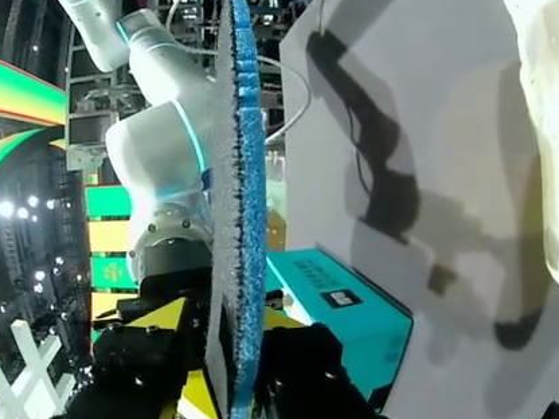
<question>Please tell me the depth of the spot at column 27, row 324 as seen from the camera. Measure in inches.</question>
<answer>135.4</answer>
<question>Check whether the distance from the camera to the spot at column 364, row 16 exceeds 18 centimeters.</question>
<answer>yes</answer>
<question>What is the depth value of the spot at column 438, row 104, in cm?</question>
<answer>29.6</answer>
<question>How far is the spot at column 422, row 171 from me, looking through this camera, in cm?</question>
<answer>34.6</answer>
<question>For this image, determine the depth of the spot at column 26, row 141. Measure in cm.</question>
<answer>382.1</answer>
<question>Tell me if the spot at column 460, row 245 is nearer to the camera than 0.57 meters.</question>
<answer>yes</answer>
